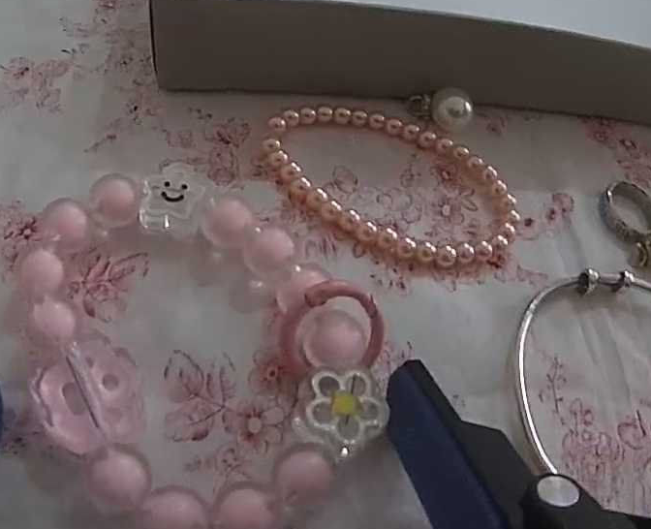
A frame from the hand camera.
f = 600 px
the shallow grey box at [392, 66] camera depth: 7 in
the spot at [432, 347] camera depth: 5 in
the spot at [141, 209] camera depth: 5 in
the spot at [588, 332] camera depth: 6 in
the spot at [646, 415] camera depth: 5 in
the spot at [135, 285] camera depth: 5 in
